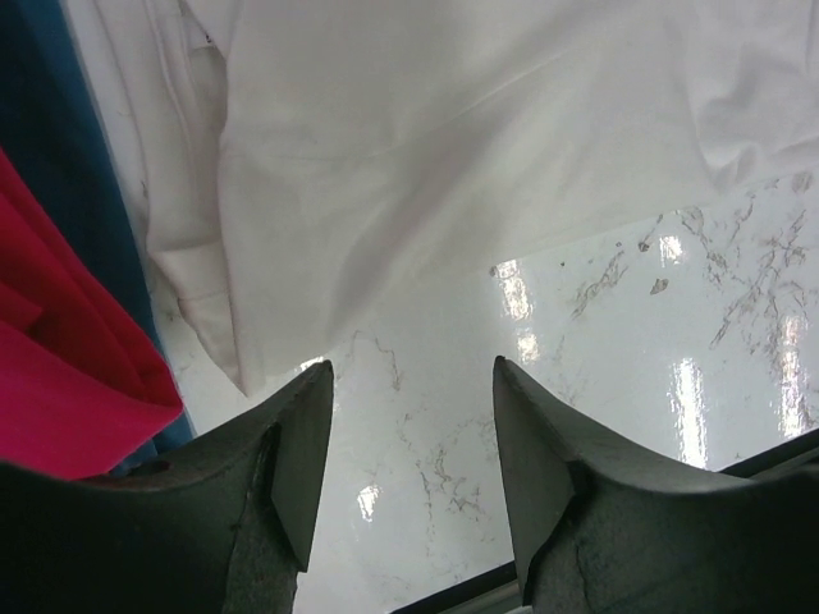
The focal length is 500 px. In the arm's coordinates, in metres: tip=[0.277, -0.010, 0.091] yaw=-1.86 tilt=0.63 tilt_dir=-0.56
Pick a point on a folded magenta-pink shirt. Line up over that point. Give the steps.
Folded magenta-pink shirt: at (65, 346)
Where the gripper would land: (378, 299)
Error right in the image ≈ -0.098 m
Error up in the image ≈ 0.010 m (measured parallel to the ground, though from here the point appears below the landing spot)
Image right, in the arm's axes = (cos(yaw), sin(yaw)) = (cos(-1.86), sin(-1.86)) = (-0.285, -0.958)
Image up, in the arm's axes = (-sin(yaw), cos(yaw)) = (0.958, -0.285)
Move = error right × image right + error up × image up = -0.098 × (-0.285, -0.958) + 0.010 × (0.958, -0.285) = (0.038, 0.091) m
New position = tip + move = (0.277, -0.010) + (0.038, 0.091) = (0.315, 0.081) m
Distance to move = √(0.038² + 0.091²) = 0.099 m
Lined up before the move (within 0.02 m)? 0.099 ≥ 0.02, so no
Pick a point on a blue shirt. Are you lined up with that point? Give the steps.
Blue shirt: at (51, 154)
Where the gripper would land: (378, 299)
Error right in the image ≈ -0.115 m
Error up in the image ≈ 0.064 m
Image right, in the arm's axes = (cos(yaw), sin(yaw)) = (cos(-1.86), sin(-1.86)) = (-0.285, -0.958)
Image up, in the arm's axes = (-sin(yaw), cos(yaw)) = (0.958, -0.285)
Move = error right × image right + error up × image up = -0.115 × (-0.285, -0.958) + 0.064 × (0.958, -0.285) = (0.094, 0.092) m
New position = tip + move = (0.277, -0.010) + (0.094, 0.092) = (0.371, 0.082) m
Distance to move = √(0.094² + 0.092²) = 0.132 m
Lined up (within 0.02 m)? 0.132 ≥ 0.02, so no
